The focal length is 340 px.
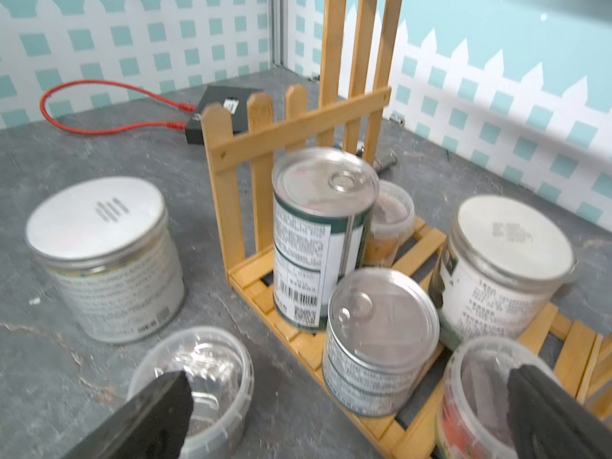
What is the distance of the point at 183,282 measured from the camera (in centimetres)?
35.0

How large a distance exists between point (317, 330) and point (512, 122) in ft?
1.50

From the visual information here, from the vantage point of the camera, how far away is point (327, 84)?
11.44 inches

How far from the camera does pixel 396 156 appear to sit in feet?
1.62

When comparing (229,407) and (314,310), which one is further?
(314,310)

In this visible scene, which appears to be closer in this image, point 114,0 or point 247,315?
point 247,315

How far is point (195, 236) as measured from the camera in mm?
394

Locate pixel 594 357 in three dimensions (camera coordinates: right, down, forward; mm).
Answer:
(256, 106, 276)

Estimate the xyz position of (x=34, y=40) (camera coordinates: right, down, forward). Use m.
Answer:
(-0.405, -0.267, 0.546)

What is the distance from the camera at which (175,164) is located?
49.1 centimetres

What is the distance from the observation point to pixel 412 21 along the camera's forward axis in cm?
55.3

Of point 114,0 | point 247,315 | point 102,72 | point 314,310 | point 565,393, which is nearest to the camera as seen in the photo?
point 565,393

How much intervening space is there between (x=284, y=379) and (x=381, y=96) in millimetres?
270

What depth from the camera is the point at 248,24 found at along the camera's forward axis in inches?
29.43

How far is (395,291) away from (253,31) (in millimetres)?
721

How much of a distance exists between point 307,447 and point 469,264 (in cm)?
16.8

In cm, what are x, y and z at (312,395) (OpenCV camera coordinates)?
(0.7, 12.1, 27.7)

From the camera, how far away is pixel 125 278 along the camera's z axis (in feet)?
0.86

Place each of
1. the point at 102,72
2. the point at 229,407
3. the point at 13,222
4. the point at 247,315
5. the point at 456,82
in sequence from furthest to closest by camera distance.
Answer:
the point at 102,72, the point at 456,82, the point at 13,222, the point at 247,315, the point at 229,407

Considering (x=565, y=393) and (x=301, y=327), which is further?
(x=301, y=327)

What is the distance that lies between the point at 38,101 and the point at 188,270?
1.475 feet

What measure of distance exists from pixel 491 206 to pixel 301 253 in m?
0.16

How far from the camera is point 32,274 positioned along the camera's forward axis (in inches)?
13.89
